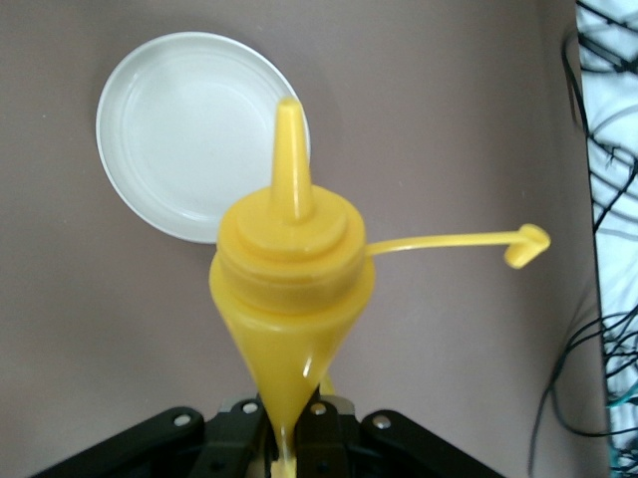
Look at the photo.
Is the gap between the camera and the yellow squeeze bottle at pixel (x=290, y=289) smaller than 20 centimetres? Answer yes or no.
yes
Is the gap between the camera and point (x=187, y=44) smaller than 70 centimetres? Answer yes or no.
yes
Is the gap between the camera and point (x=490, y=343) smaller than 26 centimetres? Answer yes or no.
no
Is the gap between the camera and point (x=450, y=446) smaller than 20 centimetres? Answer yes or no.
yes
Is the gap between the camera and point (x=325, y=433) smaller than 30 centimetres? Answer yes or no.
yes
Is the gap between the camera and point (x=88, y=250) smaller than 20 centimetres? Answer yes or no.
no
